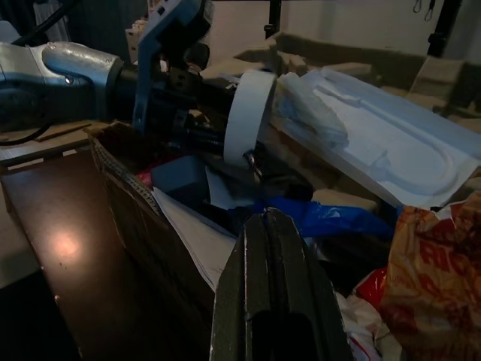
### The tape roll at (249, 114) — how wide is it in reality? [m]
About 0.031 m

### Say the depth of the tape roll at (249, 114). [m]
About 0.221 m

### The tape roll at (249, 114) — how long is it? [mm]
About 74 mm

